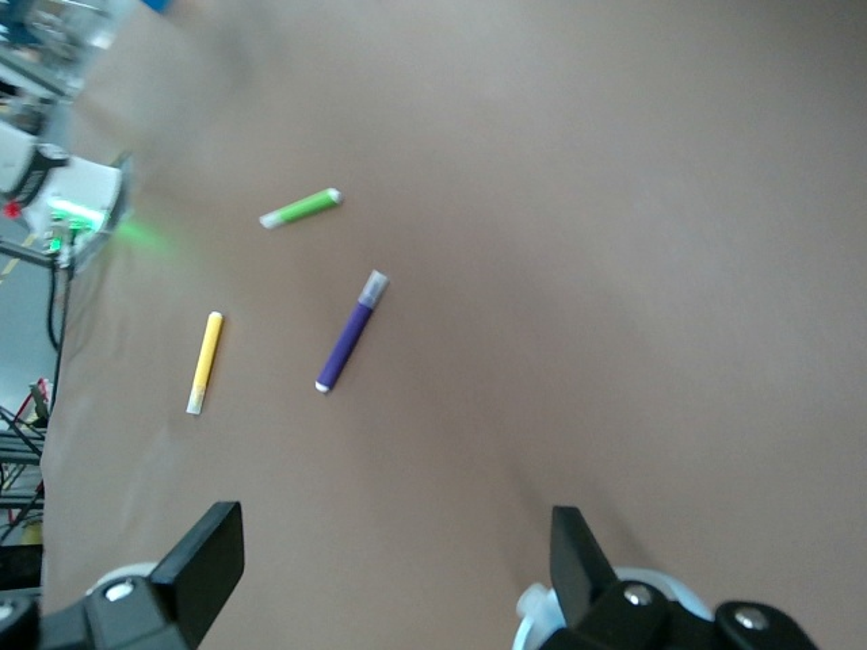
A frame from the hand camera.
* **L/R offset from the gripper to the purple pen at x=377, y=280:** 4.5 cm left.
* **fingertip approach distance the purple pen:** 37.2 cm.
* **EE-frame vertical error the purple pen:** 6.3 cm up.
